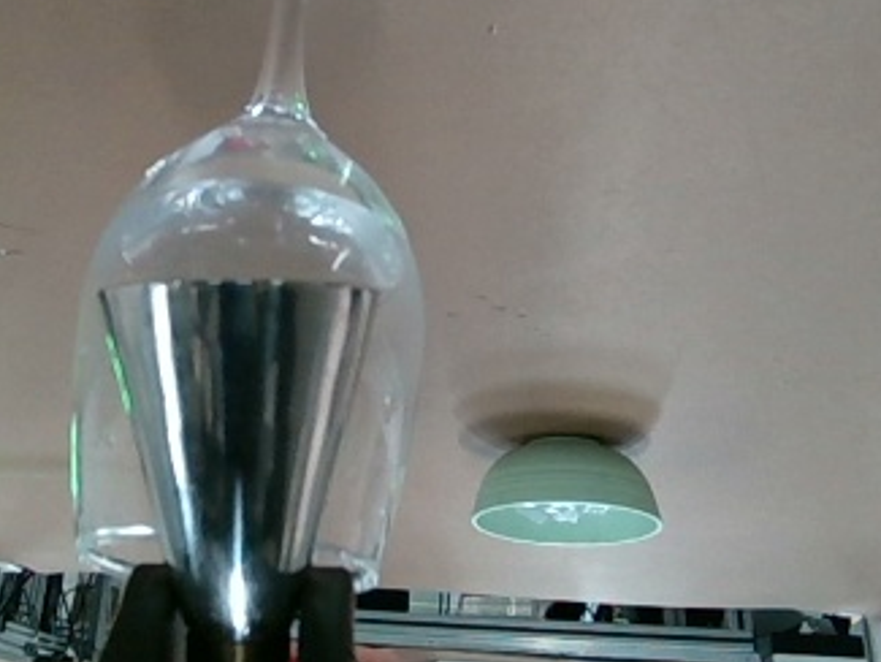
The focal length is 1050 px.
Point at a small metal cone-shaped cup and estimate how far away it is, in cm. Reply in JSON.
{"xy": [237, 370], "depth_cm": 13.9}
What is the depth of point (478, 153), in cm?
42.6
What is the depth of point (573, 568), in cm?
118.3
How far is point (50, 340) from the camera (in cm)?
65.5
